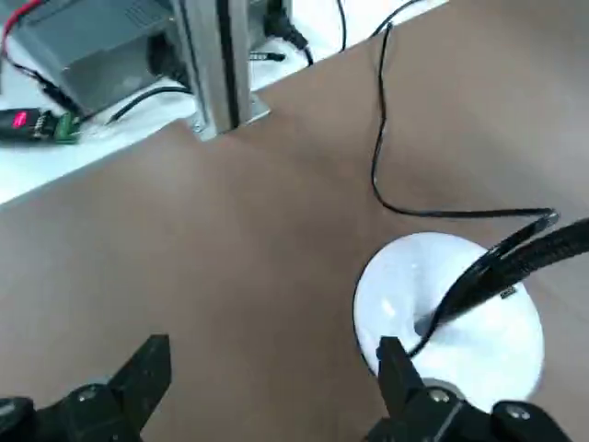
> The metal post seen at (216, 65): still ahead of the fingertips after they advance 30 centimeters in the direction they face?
no
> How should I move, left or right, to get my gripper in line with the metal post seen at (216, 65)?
I'm going with left.
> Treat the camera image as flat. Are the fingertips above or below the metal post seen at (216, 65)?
In the camera image, the fingertips are below the metal post seen at (216, 65).
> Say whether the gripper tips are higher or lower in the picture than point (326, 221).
In the picture, the gripper tips appear lower than point (326, 221).
